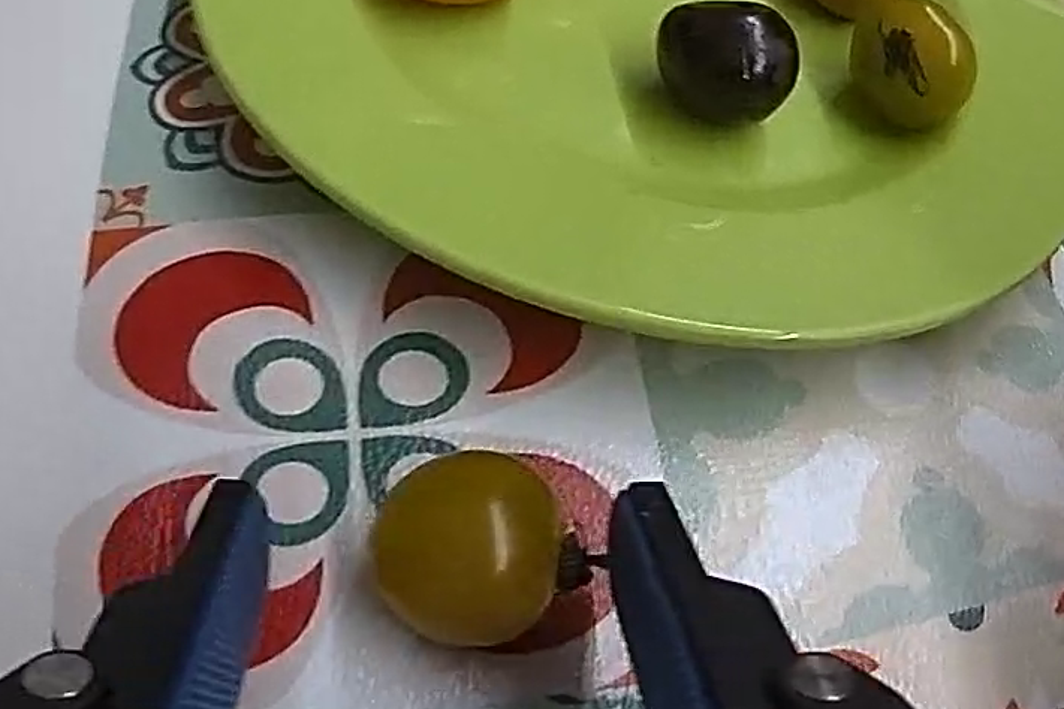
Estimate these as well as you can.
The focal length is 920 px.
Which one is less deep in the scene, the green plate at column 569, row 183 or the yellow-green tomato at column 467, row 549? The yellow-green tomato.
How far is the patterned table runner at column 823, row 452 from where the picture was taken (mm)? Around 150 mm.
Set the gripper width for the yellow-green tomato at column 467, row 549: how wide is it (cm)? Around 2.8 cm.
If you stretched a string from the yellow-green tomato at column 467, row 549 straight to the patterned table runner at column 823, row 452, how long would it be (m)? Around 0.072 m.
